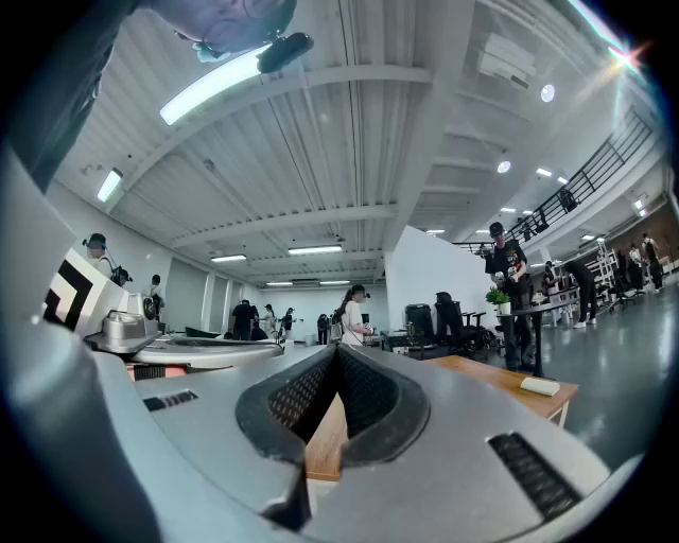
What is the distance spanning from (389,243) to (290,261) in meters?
2.79

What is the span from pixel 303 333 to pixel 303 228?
3.74 m

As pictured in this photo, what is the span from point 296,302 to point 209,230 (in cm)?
367.6

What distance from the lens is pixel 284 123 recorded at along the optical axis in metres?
1.22

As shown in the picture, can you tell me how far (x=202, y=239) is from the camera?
9.336 ft

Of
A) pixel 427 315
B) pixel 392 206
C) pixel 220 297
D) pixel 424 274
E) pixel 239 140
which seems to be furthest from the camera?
pixel 220 297

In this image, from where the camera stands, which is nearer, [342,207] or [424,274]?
[342,207]

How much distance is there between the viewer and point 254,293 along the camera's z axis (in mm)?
5548

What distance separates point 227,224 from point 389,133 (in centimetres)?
315.5

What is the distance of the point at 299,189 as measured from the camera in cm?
213.2

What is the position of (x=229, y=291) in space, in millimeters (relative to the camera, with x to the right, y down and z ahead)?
(-4066, 809, 5166)

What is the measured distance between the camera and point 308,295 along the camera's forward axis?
5743mm

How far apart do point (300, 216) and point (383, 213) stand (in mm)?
1361

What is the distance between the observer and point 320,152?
1.59 metres

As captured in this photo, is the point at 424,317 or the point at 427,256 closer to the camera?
the point at 424,317

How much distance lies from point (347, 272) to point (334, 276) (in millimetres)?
471

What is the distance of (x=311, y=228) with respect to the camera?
10.182 feet

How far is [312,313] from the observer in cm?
550.3

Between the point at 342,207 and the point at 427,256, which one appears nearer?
the point at 342,207

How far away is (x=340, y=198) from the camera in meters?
2.35

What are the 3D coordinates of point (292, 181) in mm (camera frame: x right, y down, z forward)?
(-661, -1196, 1985)

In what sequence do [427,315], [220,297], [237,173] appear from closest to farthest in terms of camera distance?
[237,173] → [427,315] → [220,297]

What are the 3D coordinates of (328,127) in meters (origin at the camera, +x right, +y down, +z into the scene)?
(-0.124, -1.436, 1.311)
